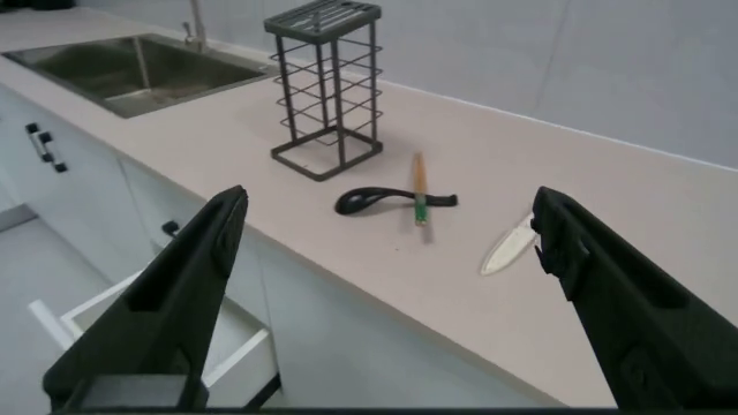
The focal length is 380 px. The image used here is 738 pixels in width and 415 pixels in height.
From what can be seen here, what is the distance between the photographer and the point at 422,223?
449 mm

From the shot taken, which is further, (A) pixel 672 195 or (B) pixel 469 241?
(A) pixel 672 195

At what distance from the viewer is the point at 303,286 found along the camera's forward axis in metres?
0.479

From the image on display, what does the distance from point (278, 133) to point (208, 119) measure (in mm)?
158

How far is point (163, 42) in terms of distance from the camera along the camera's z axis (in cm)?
122.0

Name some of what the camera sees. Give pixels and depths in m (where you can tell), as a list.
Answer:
- dark wire utensil rack (325,85)
- white knife (511,244): 0.444 m
- black spoon (353,202): 0.487 m
- wooden chopstick (420,195): 0.490 m

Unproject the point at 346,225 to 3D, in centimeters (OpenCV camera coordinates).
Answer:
(-2.3, 1.9, 47.5)

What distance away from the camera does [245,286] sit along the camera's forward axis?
0.607 meters

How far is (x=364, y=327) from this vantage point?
1.452ft

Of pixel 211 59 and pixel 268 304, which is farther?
pixel 211 59

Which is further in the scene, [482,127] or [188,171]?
[482,127]

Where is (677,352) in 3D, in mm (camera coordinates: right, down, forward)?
(54, 24, 64)

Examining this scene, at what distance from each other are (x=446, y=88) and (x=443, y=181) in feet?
1.353

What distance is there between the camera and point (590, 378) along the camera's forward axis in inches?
12.54

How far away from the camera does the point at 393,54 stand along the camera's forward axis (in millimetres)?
928

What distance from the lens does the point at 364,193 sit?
489mm

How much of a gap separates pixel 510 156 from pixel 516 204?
158 millimetres

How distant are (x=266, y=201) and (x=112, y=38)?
3.850ft
